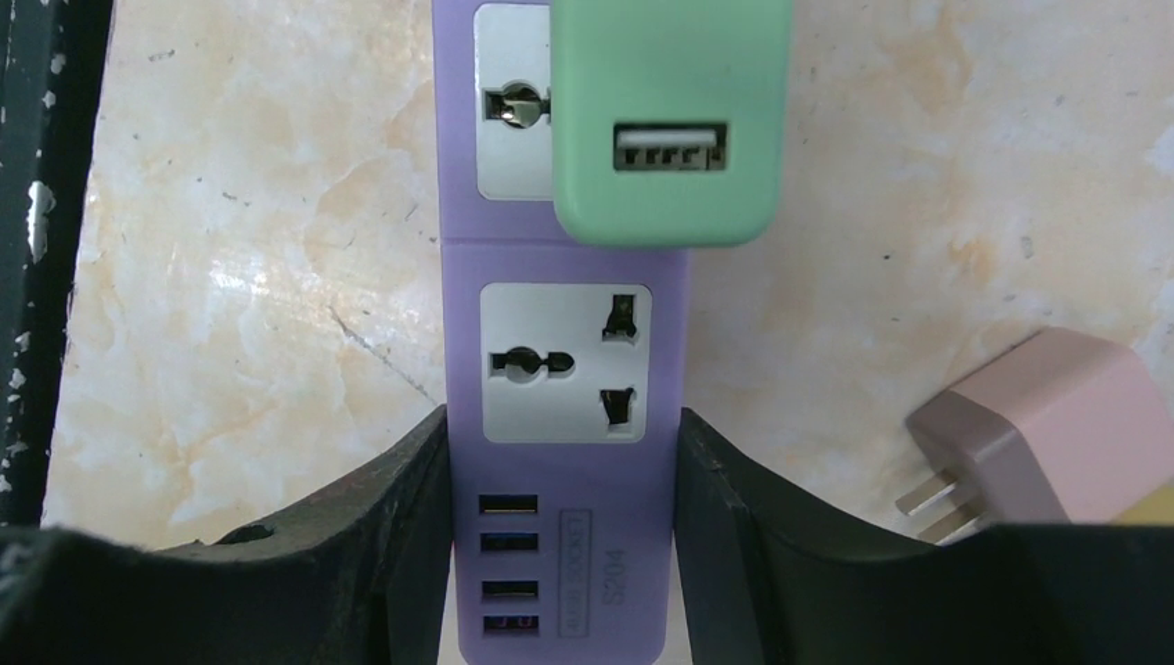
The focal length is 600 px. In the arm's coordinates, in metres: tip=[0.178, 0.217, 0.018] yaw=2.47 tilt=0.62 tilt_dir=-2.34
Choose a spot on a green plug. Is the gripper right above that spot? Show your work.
Green plug: pixel (672, 125)
Where the gripper would land: (571, 419)
Error right in the image ≈ 0.006 m
Error up in the image ≈ 0.063 m
Image right, in the arm's axes = (cos(yaw), sin(yaw)) = (cos(2.47), sin(2.47)) = (-0.783, 0.622)
Image up, in the arm's axes = (-sin(yaw), cos(yaw)) = (-0.622, -0.783)
Move = error right × image right + error up × image up = 0.006 × (-0.783, 0.622) + 0.063 × (-0.622, -0.783) = (-0.044, -0.046) m
Goal = tip + move = (0.178, 0.217) + (-0.044, -0.046) = (0.134, 0.171) m
Length of the move = √((-0.044)² + (-0.046)²) = 0.064 m
Lined up (within 0.02 m)? 0.064 ≥ 0.02, so no
